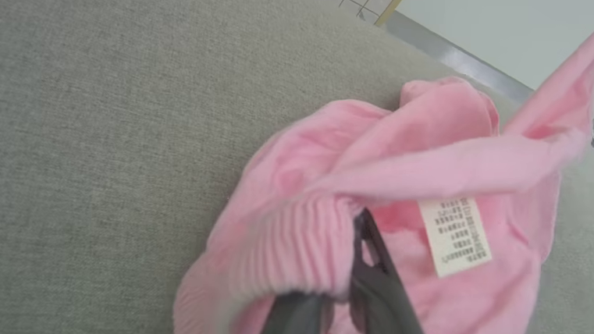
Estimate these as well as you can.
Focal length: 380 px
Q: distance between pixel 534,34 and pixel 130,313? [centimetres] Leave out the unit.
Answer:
132.5
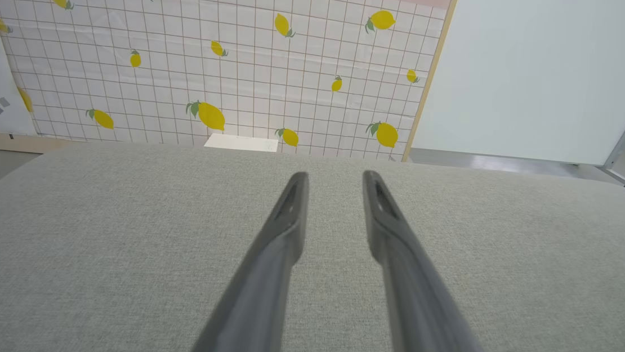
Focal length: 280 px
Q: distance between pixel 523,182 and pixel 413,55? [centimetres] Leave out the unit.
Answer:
52.1
